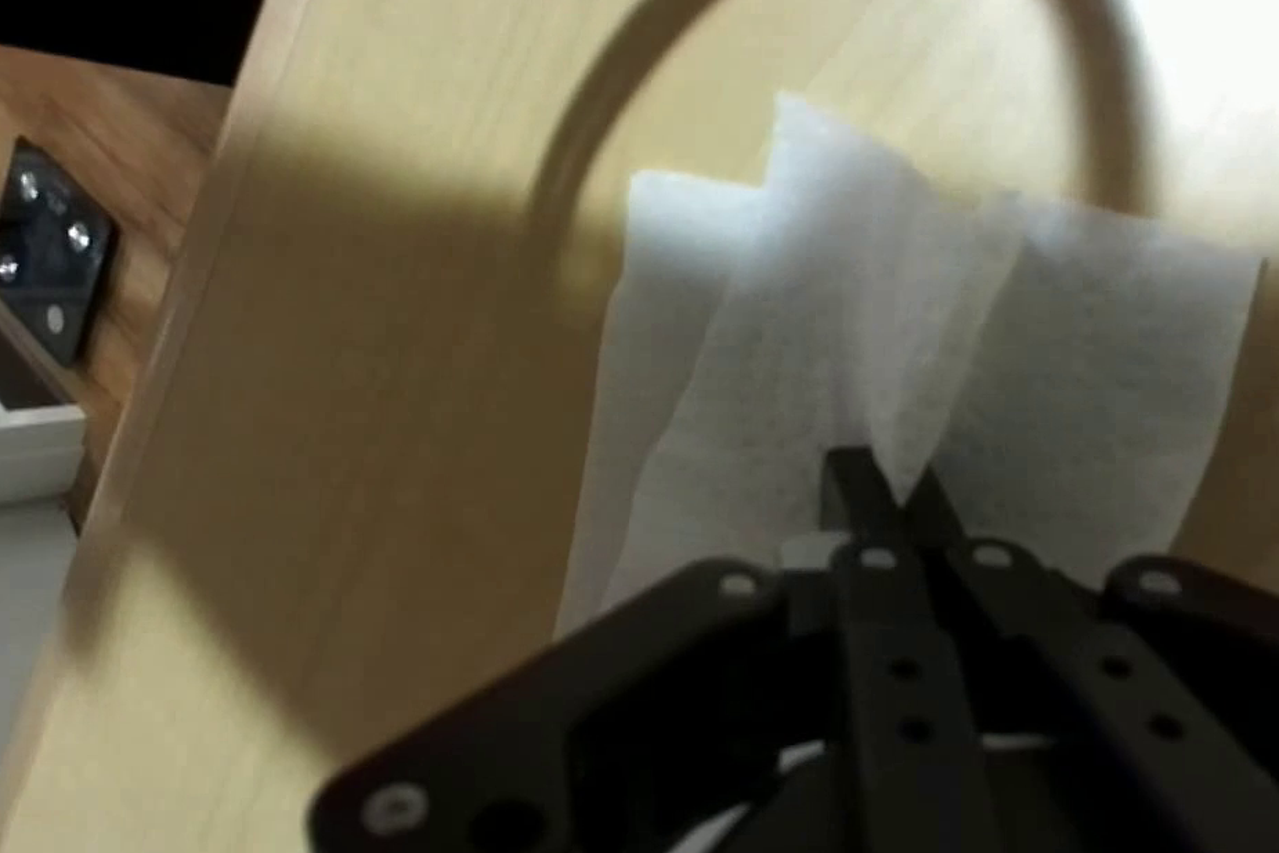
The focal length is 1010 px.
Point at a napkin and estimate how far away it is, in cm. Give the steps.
Pixel: (806, 340)
Opposite edges: (601, 351), (1207, 461)
Size in pixels = √((1207 − 601)² + (461 − 351)²) = 616 px
Physical size ≈ 10.8 cm
Depth = focal length × physical size / size in pixels = 1010 × 10.8 / 616 = 17.7 cm
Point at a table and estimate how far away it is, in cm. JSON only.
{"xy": [419, 462], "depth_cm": 23.8}
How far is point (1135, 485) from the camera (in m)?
0.16
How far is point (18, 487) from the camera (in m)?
1.62
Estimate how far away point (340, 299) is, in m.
0.25
